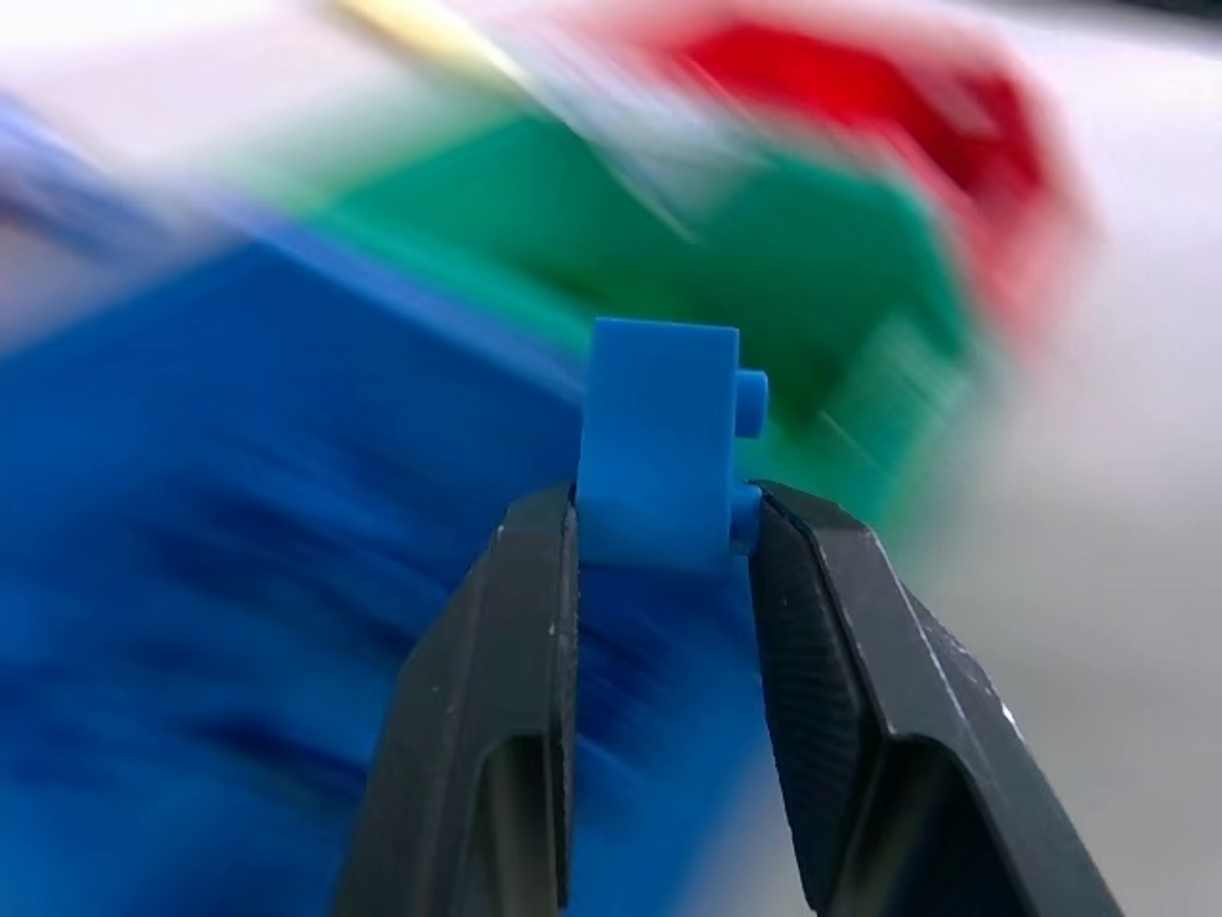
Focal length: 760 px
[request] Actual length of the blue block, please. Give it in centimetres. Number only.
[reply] 3.0
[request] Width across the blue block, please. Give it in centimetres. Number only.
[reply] 1.8
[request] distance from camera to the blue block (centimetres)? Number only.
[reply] 8.9
